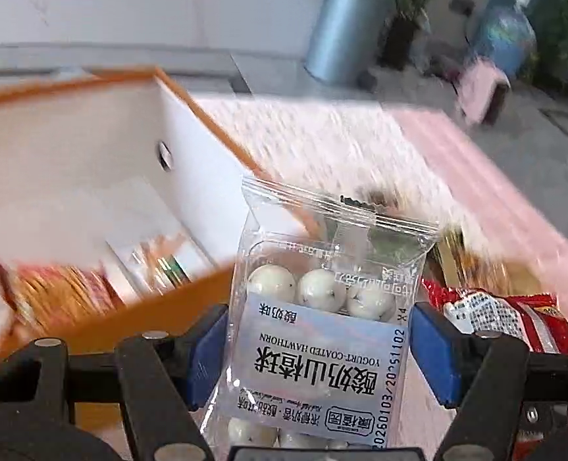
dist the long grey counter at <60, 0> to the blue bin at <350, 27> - 1.013 metres
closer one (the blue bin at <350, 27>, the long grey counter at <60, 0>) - the long grey counter
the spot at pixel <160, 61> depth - 1.557 metres
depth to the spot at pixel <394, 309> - 0.141 metres
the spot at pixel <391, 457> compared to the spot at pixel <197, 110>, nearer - the spot at pixel <391, 457>
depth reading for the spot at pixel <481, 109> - 1.744 metres
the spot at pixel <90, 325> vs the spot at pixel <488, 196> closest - the spot at pixel <90, 325>
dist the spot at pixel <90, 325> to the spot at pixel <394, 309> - 0.131 metres
